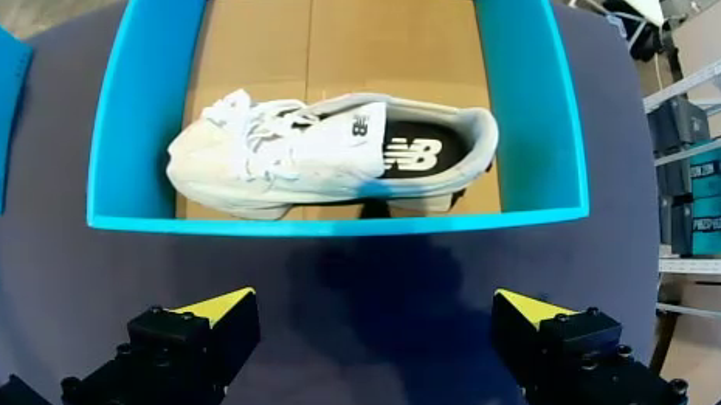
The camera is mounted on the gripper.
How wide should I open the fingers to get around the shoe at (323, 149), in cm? 7.8 cm
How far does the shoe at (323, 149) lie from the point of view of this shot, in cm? 22.0 cm
